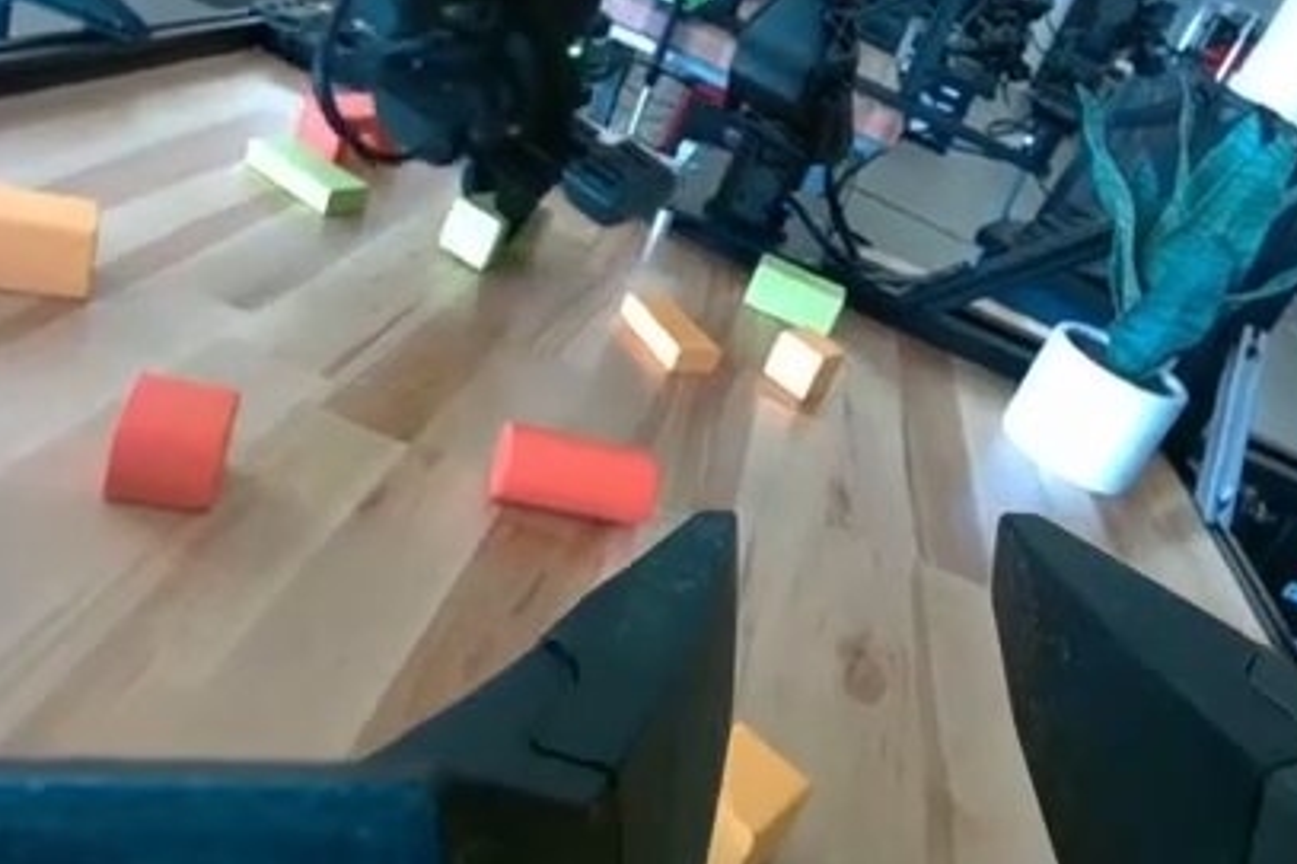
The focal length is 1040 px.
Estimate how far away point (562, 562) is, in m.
0.39
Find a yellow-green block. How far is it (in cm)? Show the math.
Position in the image: (320, 183)
Edge pixels: (249, 143), (362, 208)
Span in the image = √((362 - 249)² + (208 - 143)²) = 130 px
Actual span ≈ 6.9 cm
Depth = focal length × actual span / span in the image = 1040 × 6.9 / 130 = 55.2 cm
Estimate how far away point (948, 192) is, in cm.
336.8
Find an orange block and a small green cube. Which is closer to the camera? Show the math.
Orange block: at (170, 438), depth ≈ 31.6 cm
Small green cube: at (795, 294), depth ≈ 69.3 cm
Compare the depths: 31.6 < 69.3
Answer: orange block
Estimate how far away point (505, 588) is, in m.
0.36
